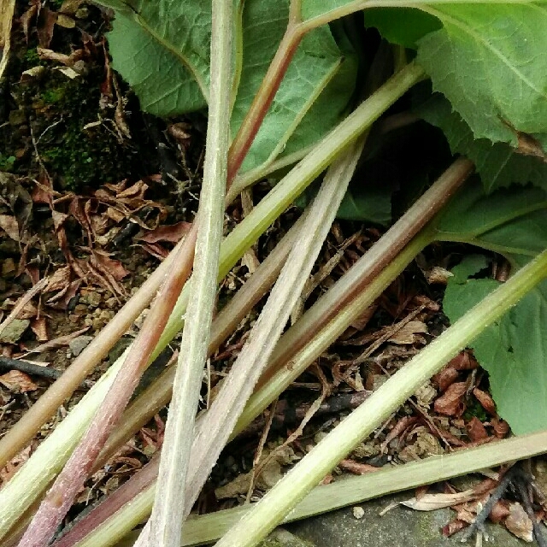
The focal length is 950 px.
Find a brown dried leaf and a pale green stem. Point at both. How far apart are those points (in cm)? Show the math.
Brown dried leaf: at (438, 501), depth ≈ 51.2 cm
Pale green stem: at (329, 333), depth ≈ 50.5 cm
Offset across the image ≈ 10.9 cm
Depth offset = 51.2 − 50.5 = 0.7 cm
Straight-line distance = √(offset across the image² + depth offset²) = √(10.9² + 0.7²) = 10.9 cm
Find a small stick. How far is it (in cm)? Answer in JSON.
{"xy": [490, 505], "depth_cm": 50.8}
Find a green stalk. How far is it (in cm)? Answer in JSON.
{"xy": [299, 181], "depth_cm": 48.2}
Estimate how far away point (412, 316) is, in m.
0.54
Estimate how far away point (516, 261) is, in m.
0.53
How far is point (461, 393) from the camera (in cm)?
52.9
